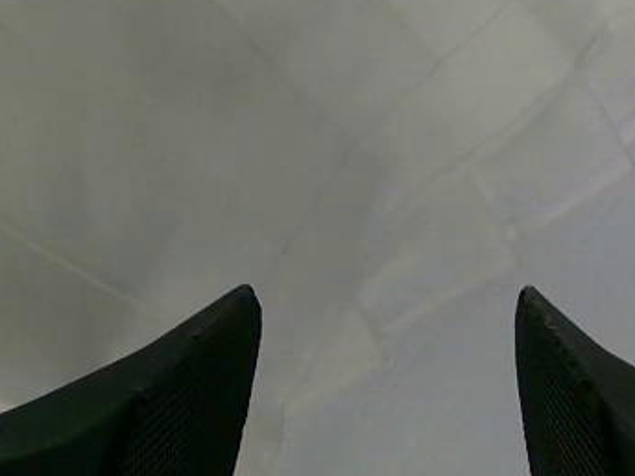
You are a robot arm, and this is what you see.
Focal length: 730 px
1. What's the 3D distance point (329, 80) to point (298, 15), in millimeters? Reply in plain English.
My estimate is 22mm.
2. Work out how far point (298, 15) is from the camera's viewpoint. I need it in millimeters. Reply in plain English.
Maybe 220mm.
3. Point (573, 262) is less than 120mm from camera, true?
no
4. What is the true 3D distance from point (573, 262) to point (220, 183), in millimeters? Reply in plain English.
I get 148mm.
